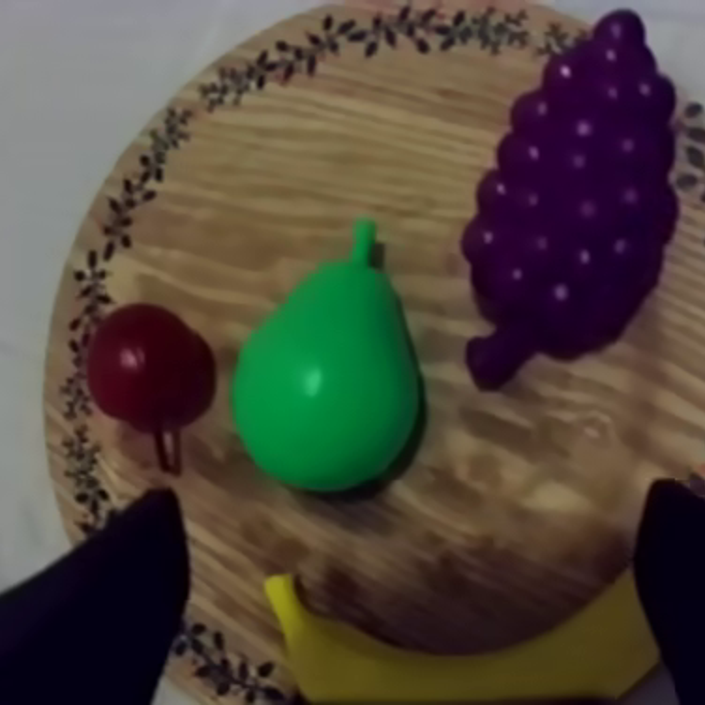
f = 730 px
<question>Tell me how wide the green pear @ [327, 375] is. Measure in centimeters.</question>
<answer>6.7 cm</answer>
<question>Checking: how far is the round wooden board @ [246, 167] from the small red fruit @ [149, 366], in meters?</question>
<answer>0.109 m</answer>
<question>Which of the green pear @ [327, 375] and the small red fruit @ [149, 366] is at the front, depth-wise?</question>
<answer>the green pear</answer>
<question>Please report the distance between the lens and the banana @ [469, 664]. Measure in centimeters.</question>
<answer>22.4 cm</answer>
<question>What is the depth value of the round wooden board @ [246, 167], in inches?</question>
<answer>12.9 in</answer>
